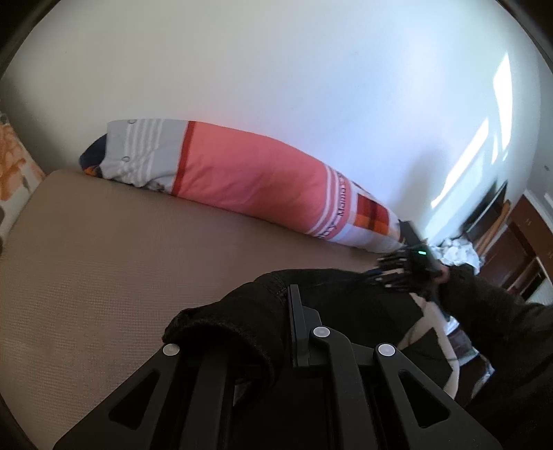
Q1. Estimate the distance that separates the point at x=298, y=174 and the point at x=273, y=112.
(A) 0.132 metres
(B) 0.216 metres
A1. A

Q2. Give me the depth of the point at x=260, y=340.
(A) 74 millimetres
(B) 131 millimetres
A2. A

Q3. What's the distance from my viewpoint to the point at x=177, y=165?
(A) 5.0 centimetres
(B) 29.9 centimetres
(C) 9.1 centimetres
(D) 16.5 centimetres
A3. B

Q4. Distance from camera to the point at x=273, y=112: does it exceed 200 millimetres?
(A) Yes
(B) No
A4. A

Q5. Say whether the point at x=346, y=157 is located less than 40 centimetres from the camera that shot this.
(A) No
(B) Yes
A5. A

